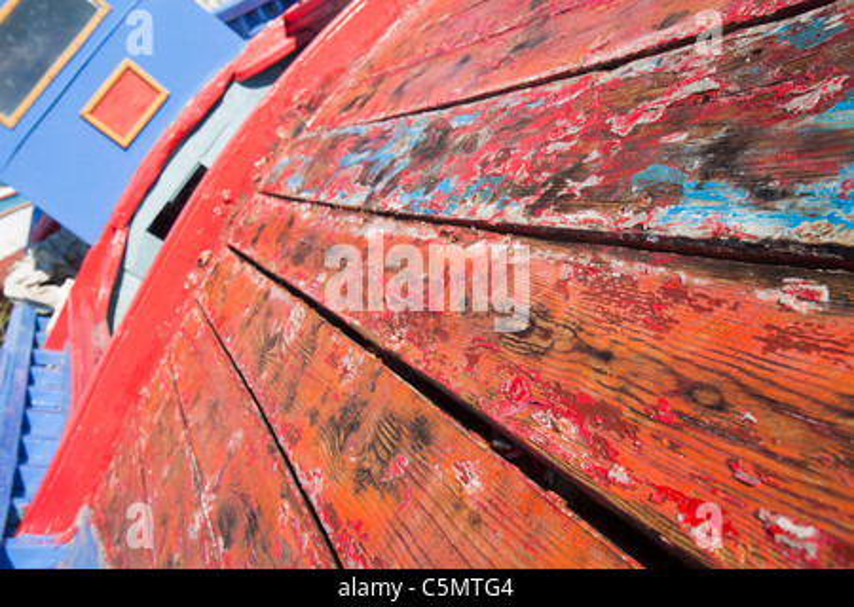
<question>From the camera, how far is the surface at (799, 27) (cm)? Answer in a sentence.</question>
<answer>It's roughly 65.9cm from the lens.</answer>
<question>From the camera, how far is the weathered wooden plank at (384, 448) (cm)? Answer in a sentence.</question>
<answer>It's roughly 85.7cm from the lens.</answer>
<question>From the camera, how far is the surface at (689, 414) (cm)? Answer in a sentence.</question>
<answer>It's roughly 56.6cm from the lens.</answer>
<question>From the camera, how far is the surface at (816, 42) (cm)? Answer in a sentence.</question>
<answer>It's roughly 63.2cm from the lens.</answer>
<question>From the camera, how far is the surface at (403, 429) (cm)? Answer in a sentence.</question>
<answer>It's roughly 83.9cm from the lens.</answer>
